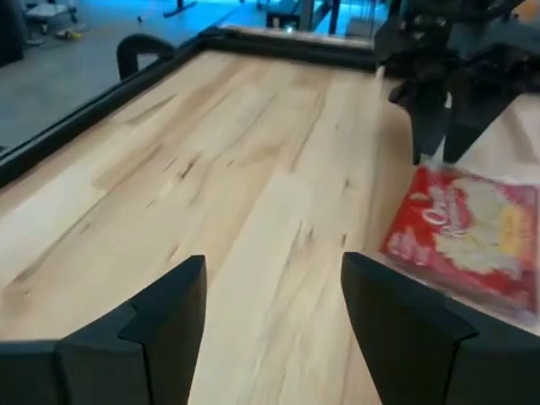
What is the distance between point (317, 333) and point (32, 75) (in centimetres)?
311.5

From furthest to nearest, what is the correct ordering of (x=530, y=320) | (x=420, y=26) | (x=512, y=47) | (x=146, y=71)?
(x=146, y=71) > (x=420, y=26) > (x=512, y=47) > (x=530, y=320)

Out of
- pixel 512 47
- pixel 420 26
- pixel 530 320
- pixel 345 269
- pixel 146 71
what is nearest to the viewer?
pixel 345 269

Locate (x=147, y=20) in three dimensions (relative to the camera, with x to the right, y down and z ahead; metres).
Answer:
(-1.297, -1.928, 3.763)

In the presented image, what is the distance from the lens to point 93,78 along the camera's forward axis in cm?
257.8

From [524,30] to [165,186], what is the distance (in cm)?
32.1

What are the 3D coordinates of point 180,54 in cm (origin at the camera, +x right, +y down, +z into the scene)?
(-14.8, -24.3, 58.9)

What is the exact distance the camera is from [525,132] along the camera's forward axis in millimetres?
482

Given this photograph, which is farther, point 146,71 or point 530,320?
point 146,71

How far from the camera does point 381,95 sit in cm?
54.8

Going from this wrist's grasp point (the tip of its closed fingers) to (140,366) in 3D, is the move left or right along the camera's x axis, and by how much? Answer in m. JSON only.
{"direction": "left", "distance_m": 0.021}

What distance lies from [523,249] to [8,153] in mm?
466

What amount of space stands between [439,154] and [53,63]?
323.7 cm

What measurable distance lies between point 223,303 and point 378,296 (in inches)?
7.01

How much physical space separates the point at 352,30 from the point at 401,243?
2.777 m

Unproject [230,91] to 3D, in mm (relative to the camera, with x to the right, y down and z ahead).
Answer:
(-58, -159, 523)

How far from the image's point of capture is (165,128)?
430mm

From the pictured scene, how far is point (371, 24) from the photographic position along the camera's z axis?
2768 mm

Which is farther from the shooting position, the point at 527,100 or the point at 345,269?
the point at 527,100

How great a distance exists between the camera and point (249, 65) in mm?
611

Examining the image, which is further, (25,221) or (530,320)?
(25,221)

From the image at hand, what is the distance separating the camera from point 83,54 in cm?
297.1

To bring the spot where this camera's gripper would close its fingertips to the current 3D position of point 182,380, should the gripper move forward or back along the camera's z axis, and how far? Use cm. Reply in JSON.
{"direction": "back", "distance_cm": 3.2}

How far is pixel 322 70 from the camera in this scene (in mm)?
616

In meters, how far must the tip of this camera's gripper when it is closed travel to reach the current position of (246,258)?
0.174

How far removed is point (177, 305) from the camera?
72 millimetres

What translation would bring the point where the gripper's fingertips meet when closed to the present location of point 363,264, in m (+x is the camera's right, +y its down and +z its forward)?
(0.023, -0.004, -0.013)
